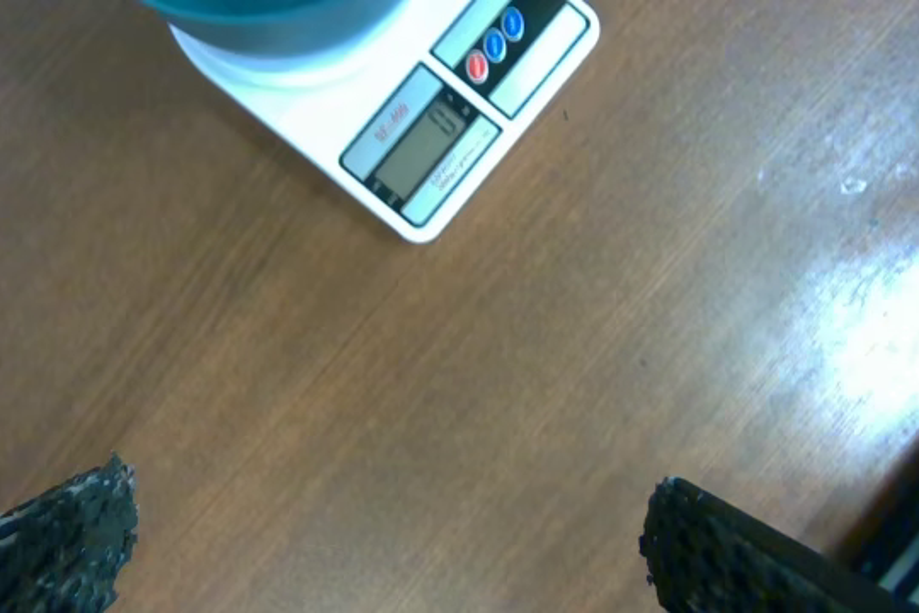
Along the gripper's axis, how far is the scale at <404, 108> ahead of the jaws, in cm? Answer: 22.8 cm in the pointing direction.
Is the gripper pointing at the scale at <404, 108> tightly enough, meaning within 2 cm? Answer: No.
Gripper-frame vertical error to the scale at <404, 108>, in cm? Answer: You'd move 3.9 cm up.
